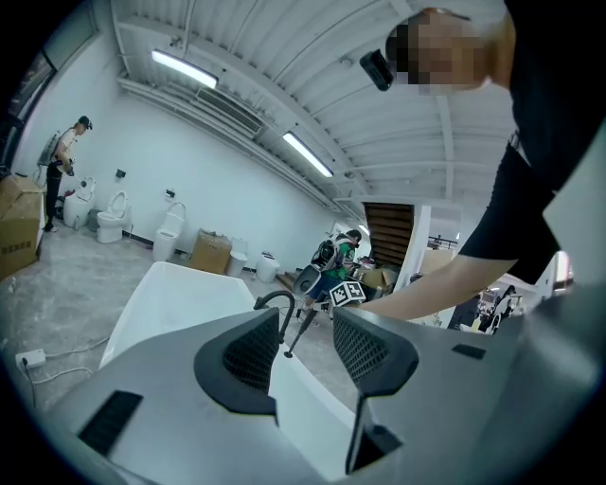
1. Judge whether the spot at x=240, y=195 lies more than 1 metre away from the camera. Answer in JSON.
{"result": true}
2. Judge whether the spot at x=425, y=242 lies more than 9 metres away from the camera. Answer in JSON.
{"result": false}
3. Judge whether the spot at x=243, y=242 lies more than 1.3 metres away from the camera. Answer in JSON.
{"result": true}
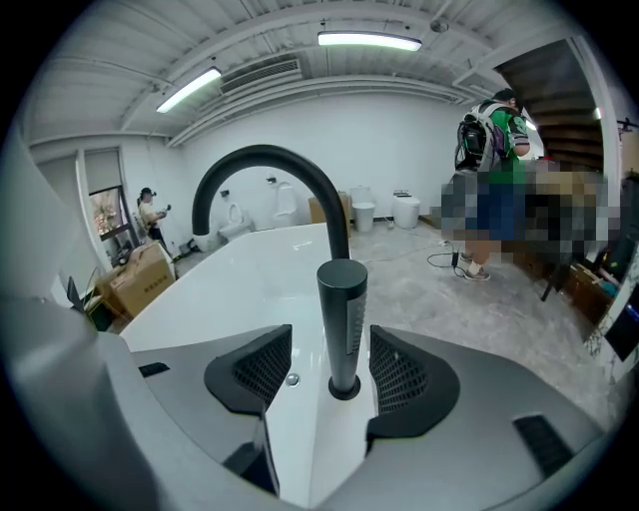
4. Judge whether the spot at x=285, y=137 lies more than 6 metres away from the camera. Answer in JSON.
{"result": false}
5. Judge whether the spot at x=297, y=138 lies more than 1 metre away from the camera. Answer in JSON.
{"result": true}
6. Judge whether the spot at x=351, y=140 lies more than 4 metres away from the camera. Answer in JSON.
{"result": false}
